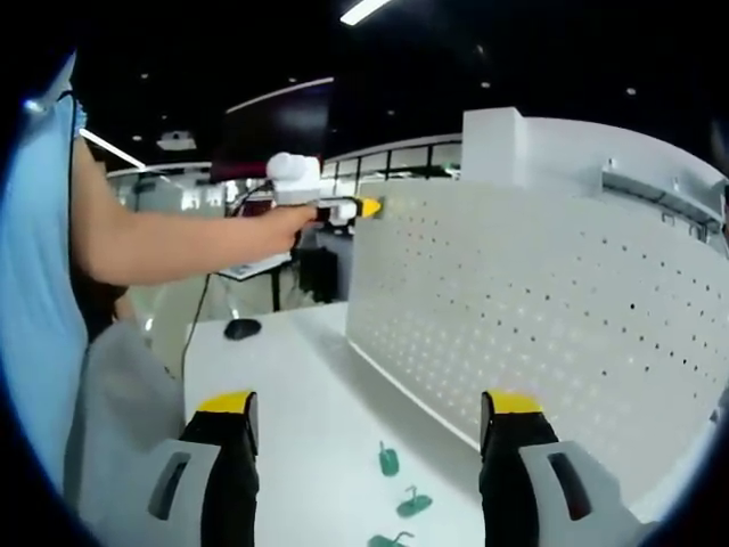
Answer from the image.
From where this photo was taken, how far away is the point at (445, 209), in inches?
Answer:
12.5 in
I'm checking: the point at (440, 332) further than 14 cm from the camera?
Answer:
Yes
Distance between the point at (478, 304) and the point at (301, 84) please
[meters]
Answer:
0.850 m
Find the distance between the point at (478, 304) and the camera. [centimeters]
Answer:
28.9 cm
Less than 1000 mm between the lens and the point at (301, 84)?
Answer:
Yes
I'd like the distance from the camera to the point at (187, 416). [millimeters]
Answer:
263 mm
